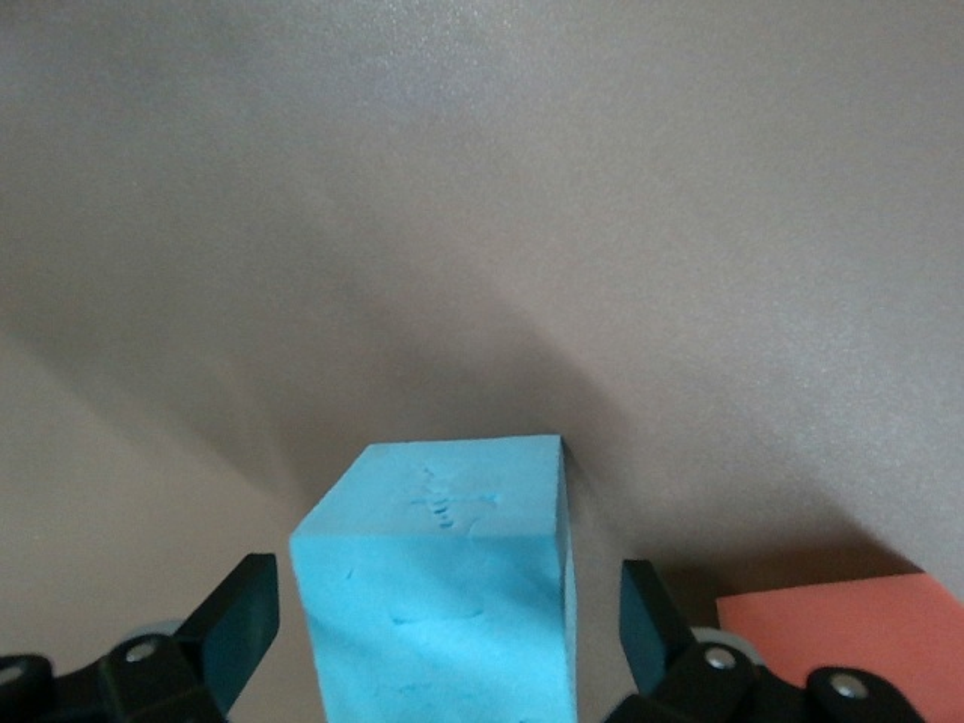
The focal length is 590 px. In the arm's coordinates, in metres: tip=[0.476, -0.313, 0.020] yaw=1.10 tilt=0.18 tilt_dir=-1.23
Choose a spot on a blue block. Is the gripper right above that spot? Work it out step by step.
Blue block: at (433, 558)
Going straight down, the gripper lands at: (450, 588)
Error right in the picture ~ 0.003 m
Error up in the picture ~ 0.027 m
Picture right, in the arm's axes = (cos(yaw), sin(yaw)) = (cos(1.10), sin(1.10)) = (0.454, 0.891)
Picture up, in the arm's axes = (-sin(yaw), cos(yaw)) = (-0.891, 0.454)
Move = error right * picture right + error up * picture up = 0.003 * (0.454, 0.891) + 0.027 * (-0.891, 0.454) = (-0.023, 0.015) m
Target = tip + move = (0.476, -0.313) + (-0.023, 0.015) = (0.453, -0.298) m
Length of the move = sqrt((-0.023)**2 + 0.015**2) = 0.027 m
Lined up (within 0.02 m)? 0.027 >= 0.02, so no
